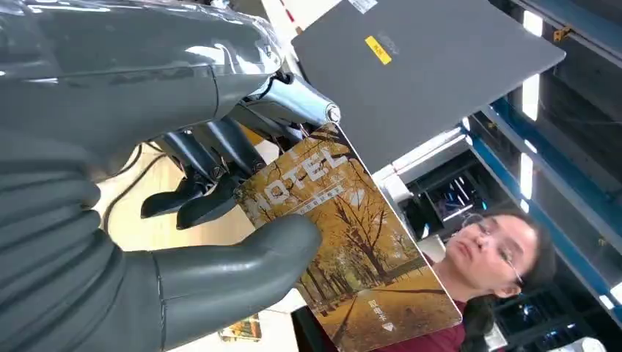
For this image, determine the depth of the spot at (200, 239).
48.5cm
